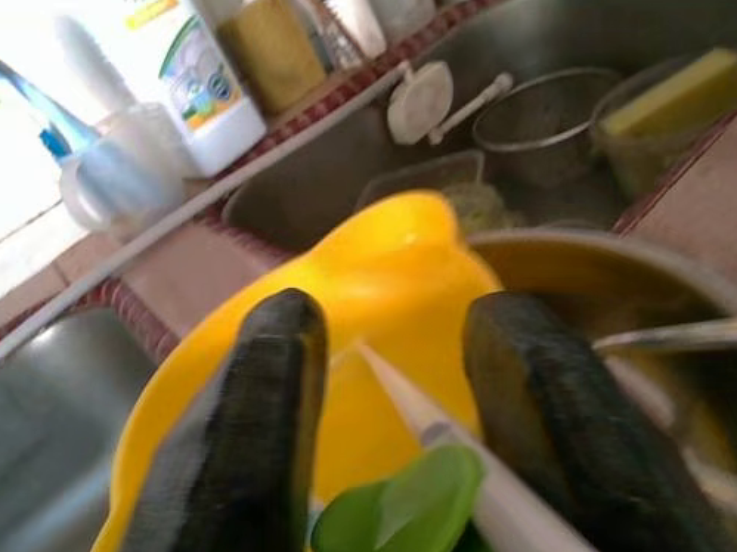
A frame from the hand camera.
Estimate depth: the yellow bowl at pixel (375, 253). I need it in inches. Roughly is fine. 8 inches
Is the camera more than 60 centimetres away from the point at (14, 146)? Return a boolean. false
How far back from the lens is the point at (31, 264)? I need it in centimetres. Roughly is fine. 49 centimetres
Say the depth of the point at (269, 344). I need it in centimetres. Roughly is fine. 8 centimetres
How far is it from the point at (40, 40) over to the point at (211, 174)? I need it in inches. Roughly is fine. 7 inches
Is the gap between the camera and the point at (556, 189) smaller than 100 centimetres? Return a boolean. true
